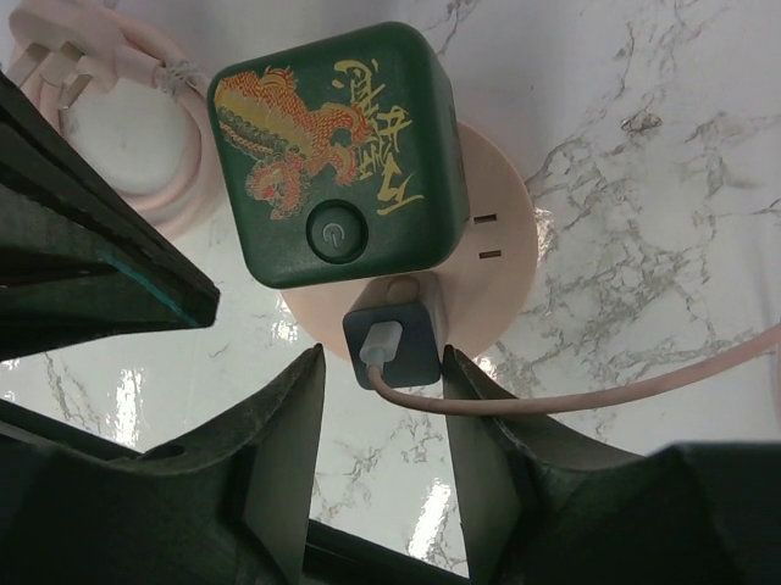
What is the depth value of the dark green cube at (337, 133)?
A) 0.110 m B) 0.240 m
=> A
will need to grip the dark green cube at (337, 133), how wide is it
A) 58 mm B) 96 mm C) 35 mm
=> A
